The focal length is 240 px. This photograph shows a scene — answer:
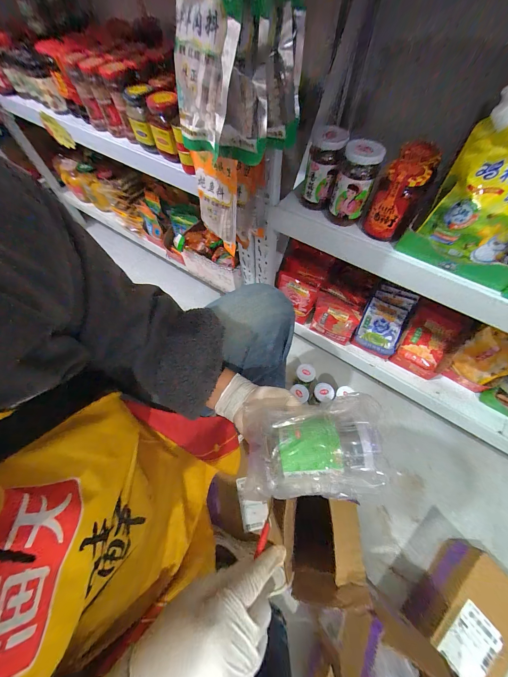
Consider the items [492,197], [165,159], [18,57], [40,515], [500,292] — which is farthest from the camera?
[18,57]

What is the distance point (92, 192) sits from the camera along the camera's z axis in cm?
95.7

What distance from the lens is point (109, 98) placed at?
22.23 inches

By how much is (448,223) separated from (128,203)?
0.964 metres

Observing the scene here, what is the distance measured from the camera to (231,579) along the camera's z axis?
21.7 cm

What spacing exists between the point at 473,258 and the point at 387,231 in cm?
12.8

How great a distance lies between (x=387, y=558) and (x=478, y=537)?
0.265 m

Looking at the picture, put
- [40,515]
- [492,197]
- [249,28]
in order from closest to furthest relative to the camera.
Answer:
[40,515], [249,28], [492,197]

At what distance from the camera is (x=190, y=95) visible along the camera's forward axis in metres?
0.288

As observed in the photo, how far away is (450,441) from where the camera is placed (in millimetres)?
774

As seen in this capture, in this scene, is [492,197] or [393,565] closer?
[492,197]

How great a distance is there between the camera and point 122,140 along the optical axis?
2.072 feet

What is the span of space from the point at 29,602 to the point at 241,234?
0.545 m

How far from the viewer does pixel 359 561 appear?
15.38 inches

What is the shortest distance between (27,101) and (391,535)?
1.683 m

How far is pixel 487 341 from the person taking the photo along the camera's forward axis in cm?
62.3

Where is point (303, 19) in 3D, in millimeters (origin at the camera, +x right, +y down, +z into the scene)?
(56, -359, 273)

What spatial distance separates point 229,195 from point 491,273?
44.1cm

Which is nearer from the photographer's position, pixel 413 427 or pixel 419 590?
pixel 419 590

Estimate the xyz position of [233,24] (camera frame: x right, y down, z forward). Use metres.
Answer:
(-0.019, -0.286, 0.221)

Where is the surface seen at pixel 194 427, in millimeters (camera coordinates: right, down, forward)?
(-110, 165, 449)

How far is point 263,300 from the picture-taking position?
1.417 feet
